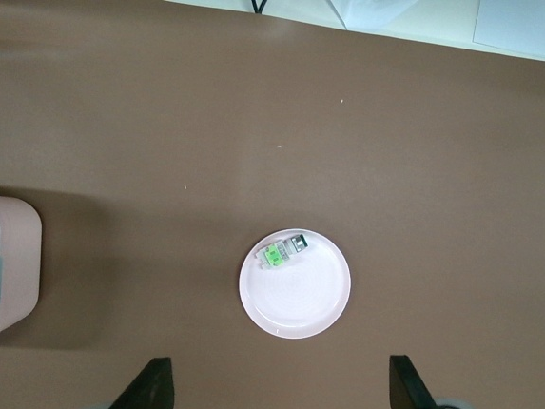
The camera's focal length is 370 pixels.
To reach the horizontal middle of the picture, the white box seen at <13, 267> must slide right.
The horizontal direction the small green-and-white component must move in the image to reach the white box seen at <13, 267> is left.
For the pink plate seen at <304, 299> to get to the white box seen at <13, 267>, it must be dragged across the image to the left.
